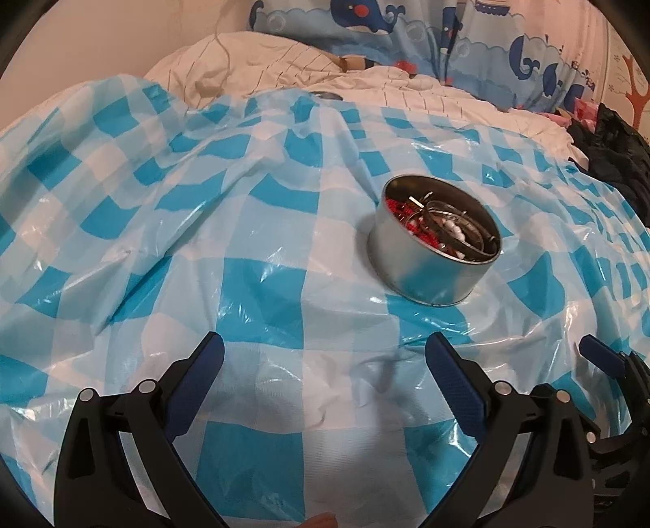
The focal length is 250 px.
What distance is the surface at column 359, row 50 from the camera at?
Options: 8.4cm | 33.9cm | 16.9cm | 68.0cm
68.0cm
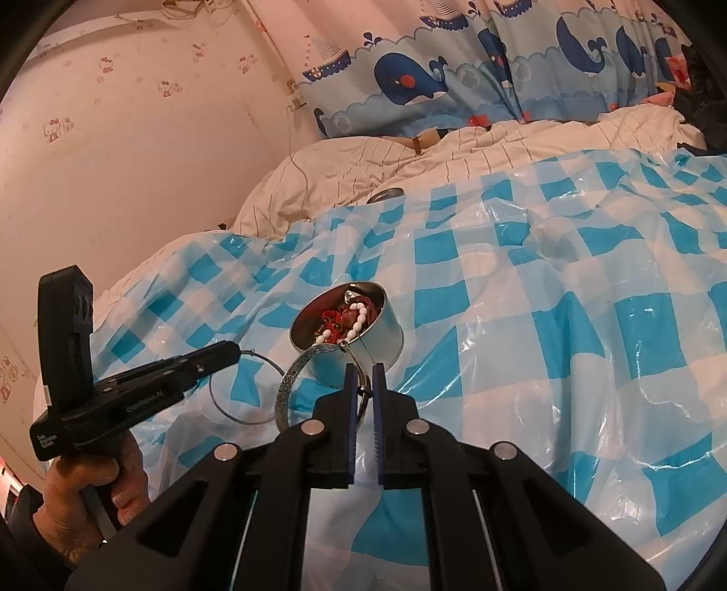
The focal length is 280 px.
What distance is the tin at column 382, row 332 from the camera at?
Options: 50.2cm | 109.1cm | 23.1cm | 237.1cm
23.1cm
